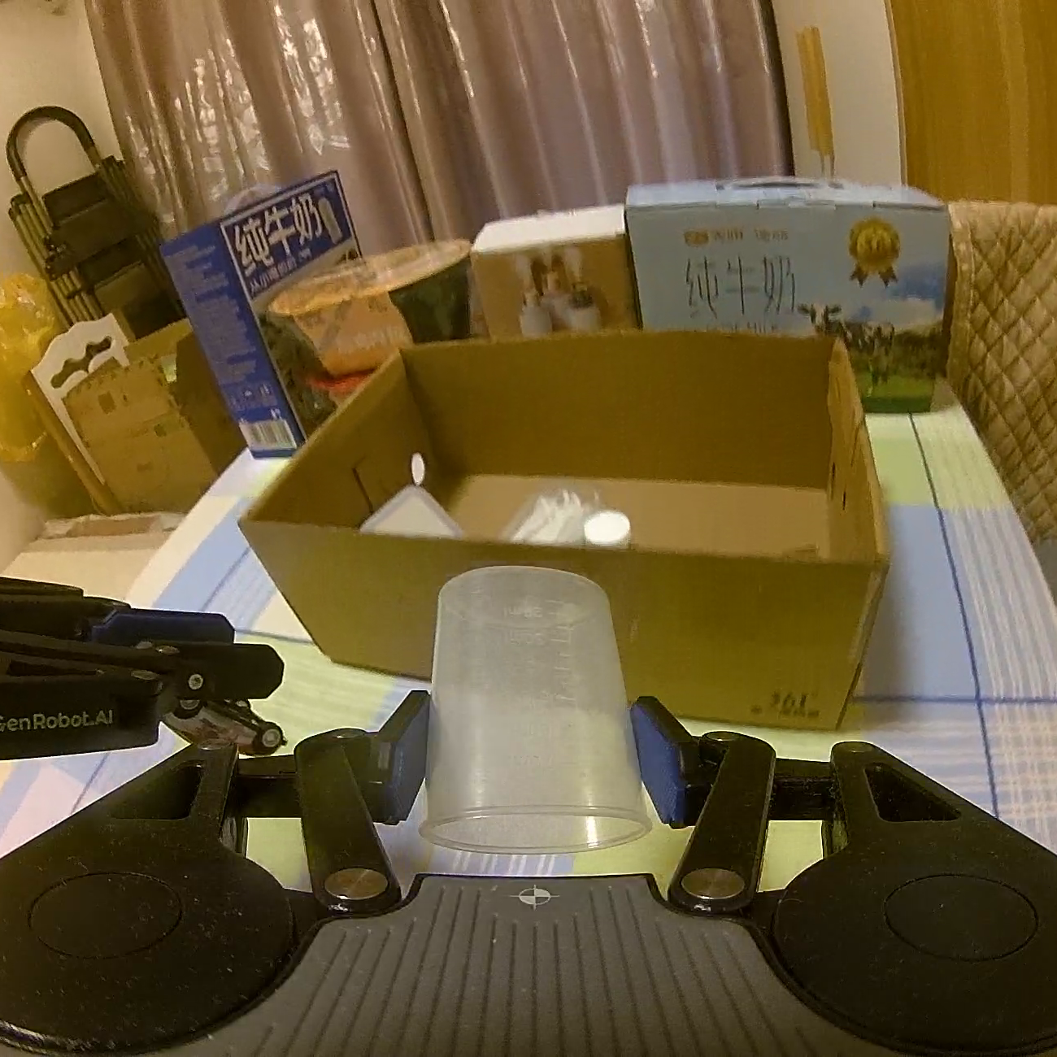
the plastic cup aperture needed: 4.3 cm
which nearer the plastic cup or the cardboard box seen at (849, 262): the plastic cup
